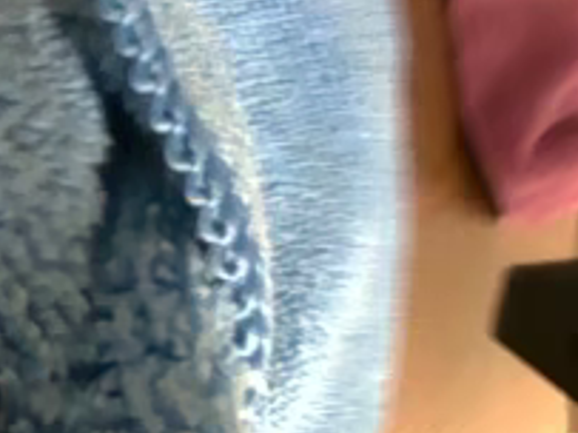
Q: Now find how far the surface at (542, 84) is from the surface at (502, 260). Give it in cm. Number only.
A: 14.8
Q: i need the depth for the surface at (542, 84)
Give it in cm. Number only.
A: 42.5
Q: Determine whether the surface at (502, 260) is positioned at a distance of less than 100 cm from the camera. (Y/N)
A: Y
